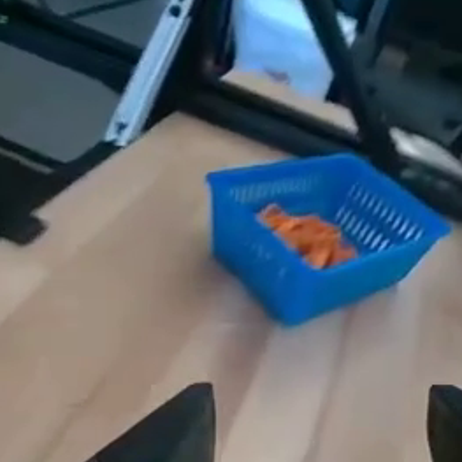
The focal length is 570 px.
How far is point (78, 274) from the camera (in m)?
0.355
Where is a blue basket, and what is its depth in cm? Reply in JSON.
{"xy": [331, 187], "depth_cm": 46.5}
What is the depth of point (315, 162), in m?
0.447
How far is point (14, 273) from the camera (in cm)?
34.0
